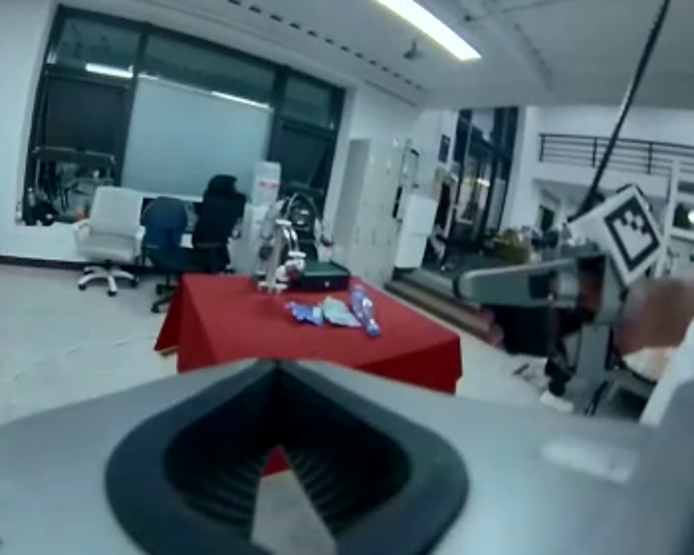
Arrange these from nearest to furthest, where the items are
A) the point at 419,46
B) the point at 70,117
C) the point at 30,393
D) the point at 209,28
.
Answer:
the point at 30,393, the point at 70,117, the point at 209,28, the point at 419,46

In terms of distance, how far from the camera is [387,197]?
3.73 m

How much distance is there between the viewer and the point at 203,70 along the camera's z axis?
2436 mm

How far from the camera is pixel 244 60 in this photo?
2.69 metres

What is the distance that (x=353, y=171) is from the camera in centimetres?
352.6

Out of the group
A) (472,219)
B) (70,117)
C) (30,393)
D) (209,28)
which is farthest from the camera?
(472,219)

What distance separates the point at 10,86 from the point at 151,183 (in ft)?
5.44

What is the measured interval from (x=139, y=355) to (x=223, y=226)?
47.67 inches

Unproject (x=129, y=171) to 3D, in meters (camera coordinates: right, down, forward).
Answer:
(-2.142, -1.003, 2.324)

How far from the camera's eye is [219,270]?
7.027ft

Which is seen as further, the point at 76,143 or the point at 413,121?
the point at 413,121

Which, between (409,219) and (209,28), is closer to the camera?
(209,28)

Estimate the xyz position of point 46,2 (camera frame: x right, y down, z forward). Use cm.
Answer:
(-241.1, -222.7, 97.7)

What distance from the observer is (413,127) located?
13.959 ft

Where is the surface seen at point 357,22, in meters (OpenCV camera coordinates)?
(0.246, -2.489, 2.349)

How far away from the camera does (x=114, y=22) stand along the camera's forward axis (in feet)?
5.33

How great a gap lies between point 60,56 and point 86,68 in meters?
0.30

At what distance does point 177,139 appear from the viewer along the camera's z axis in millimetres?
2534

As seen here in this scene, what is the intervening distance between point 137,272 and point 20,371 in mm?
1563

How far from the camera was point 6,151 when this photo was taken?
51.19 inches

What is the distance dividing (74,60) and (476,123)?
635.5 centimetres

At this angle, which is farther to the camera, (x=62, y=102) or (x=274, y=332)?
(x=62, y=102)

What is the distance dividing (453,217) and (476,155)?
158.2 cm
